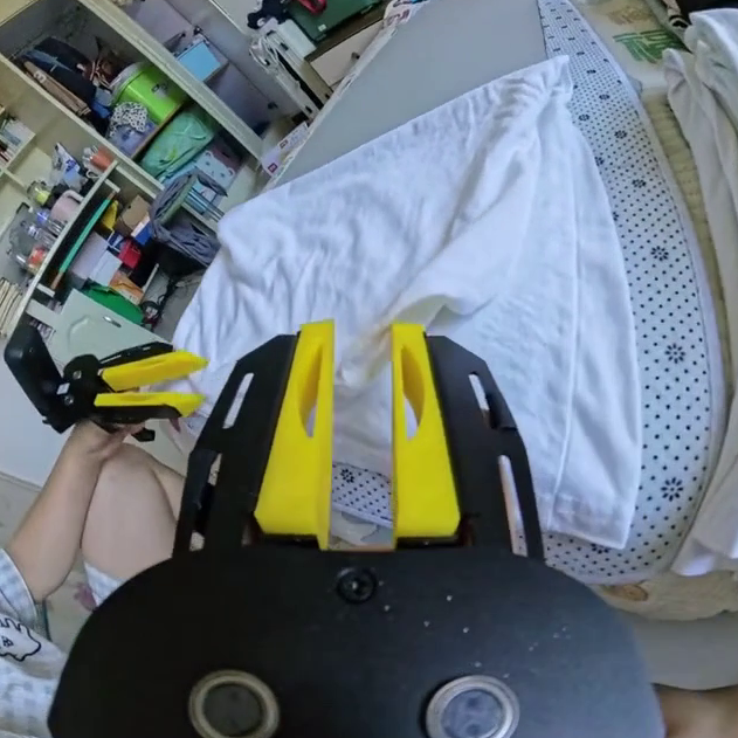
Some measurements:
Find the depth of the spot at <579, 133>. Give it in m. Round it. 0.3
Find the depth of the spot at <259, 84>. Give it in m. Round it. 2.8
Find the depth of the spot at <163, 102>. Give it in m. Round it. 2.2
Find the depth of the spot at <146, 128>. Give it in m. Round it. 2.1
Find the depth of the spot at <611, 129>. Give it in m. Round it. 0.3
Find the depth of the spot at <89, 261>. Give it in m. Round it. 2.3
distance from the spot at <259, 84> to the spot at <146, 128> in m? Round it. 1.5
